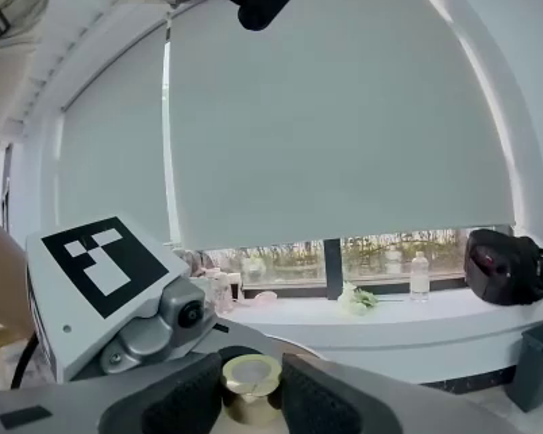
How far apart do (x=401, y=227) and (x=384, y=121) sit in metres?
0.487

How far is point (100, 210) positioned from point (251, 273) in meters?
1.397

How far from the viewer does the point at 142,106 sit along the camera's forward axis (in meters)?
1.284

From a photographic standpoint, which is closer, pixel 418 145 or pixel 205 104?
pixel 418 145

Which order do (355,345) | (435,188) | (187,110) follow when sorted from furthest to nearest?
(187,110)
(435,188)
(355,345)

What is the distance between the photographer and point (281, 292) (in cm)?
106.1

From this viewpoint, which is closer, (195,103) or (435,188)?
(435,188)

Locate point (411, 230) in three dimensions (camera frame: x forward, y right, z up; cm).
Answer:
(81.9, 61.7, -4.1)

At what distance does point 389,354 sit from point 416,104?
1.096m

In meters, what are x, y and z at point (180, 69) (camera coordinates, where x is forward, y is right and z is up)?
(1.195, -0.587, 1.031)

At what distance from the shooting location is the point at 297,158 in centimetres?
96.9

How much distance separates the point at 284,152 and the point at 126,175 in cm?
116.6

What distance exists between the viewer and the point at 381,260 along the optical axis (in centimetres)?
102.9

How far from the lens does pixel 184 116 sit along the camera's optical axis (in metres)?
1.164

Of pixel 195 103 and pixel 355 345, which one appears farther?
pixel 195 103

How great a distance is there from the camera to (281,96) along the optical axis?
39.34 inches

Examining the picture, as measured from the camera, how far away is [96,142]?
144.9 centimetres

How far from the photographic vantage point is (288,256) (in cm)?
119.3

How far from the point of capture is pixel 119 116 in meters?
1.362

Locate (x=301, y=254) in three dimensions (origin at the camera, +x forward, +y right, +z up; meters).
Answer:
(1.168, 0.179, -0.217)

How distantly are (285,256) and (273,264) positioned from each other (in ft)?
0.310

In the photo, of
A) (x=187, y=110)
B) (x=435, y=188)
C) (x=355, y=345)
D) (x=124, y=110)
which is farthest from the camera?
(x=124, y=110)

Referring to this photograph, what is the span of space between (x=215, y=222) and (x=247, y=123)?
550 mm
